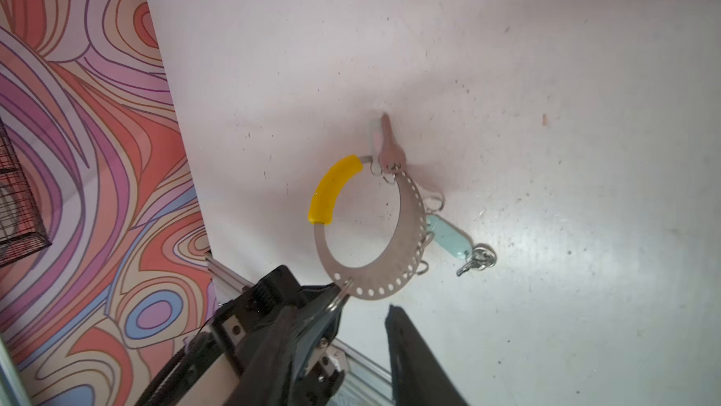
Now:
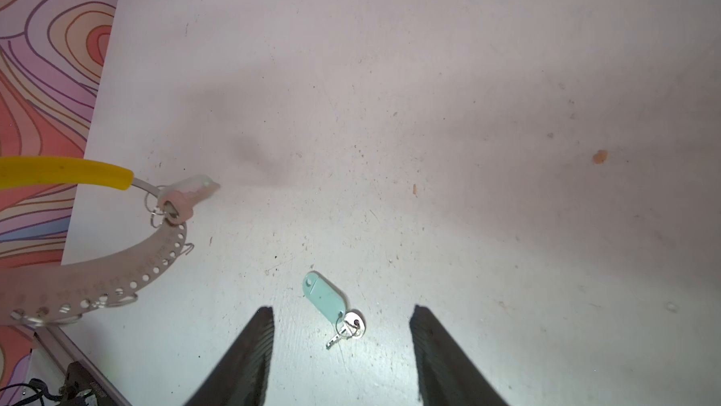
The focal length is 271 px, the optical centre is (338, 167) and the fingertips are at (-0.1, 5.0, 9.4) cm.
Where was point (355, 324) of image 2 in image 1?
[484, 256]
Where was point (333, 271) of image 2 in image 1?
[452, 213]
